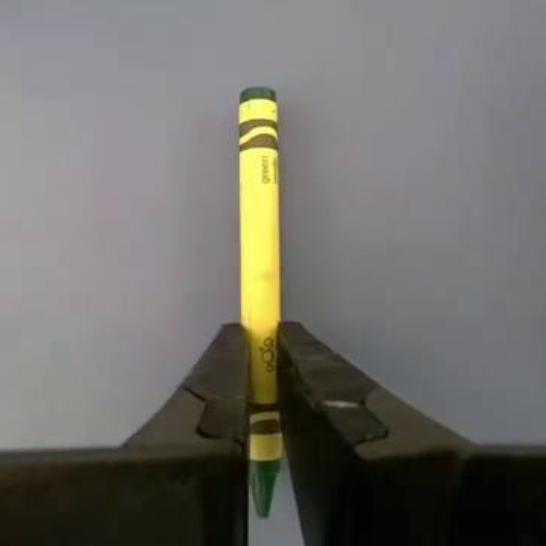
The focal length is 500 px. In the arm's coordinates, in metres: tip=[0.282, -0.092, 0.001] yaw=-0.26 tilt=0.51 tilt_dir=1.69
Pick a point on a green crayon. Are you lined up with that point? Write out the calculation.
Green crayon: pixel (258, 260)
Spot straight below the gripper: (265, 356)
Gap right in the picture: about 0.001 m
Gap up in the picture: about 0.021 m
Picture right, in the arm's axes = (cos(yaw), sin(yaw)) = (cos(-0.26), sin(-0.26)) = (0.966, -0.257)
Picture up, in the arm's axes = (-sin(yaw), cos(yaw)) = (0.257, 0.966)
Move = gap right * picture right + gap up * picture up = 0.001 * (0.966, -0.257) + 0.021 * (0.257, 0.966) = (0.006, 0.020) m
Target = tip + move = (0.282, -0.092) + (0.006, 0.020) = (0.288, -0.072) m
Length of the move = sqrt(0.006^2 + 0.020^2) = 0.021 m
Lined up (within 0.02 m)? 0.021 >= 0.02, so no
